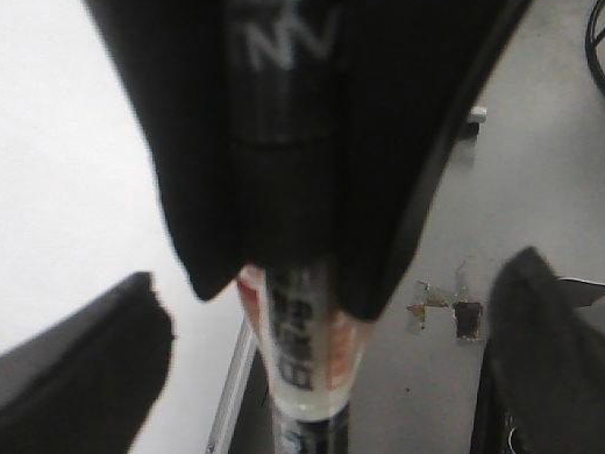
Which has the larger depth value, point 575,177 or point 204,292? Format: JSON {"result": "point 575,177"}
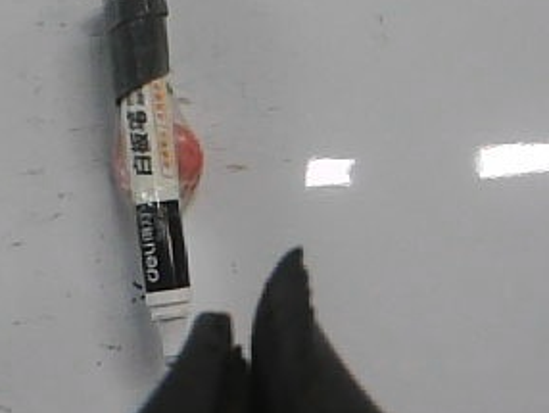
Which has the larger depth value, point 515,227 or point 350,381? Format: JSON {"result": "point 515,227"}
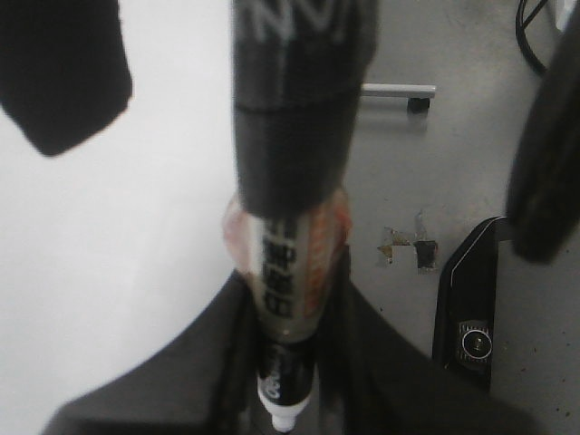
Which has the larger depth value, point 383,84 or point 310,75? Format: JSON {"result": "point 383,84"}
